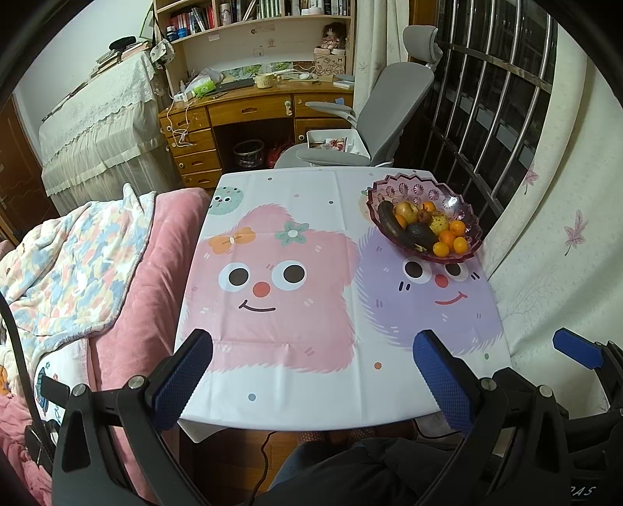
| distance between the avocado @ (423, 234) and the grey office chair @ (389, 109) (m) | 0.554 |
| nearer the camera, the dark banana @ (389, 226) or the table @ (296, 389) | table |
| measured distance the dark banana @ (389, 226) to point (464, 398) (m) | 0.397 |
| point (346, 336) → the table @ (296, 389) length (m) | 0.123 |
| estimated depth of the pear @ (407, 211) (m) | 0.474 |
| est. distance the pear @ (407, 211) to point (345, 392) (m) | 0.374 |
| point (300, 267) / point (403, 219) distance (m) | 0.230 |
